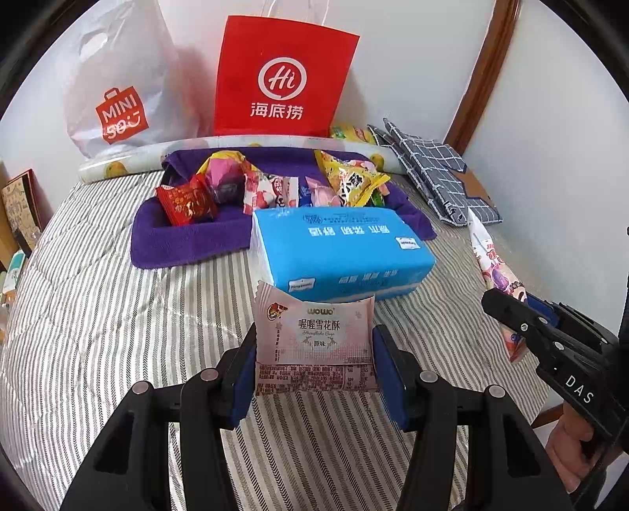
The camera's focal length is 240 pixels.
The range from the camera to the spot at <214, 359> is 0.160 m.
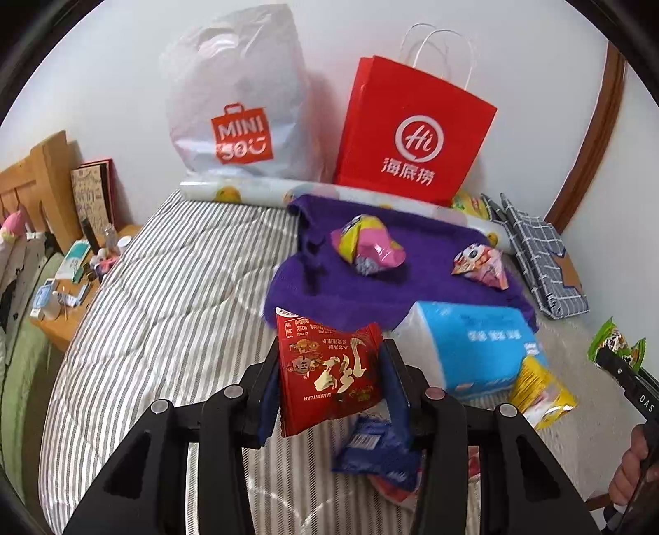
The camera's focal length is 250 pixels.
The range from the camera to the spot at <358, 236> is 0.274 m.
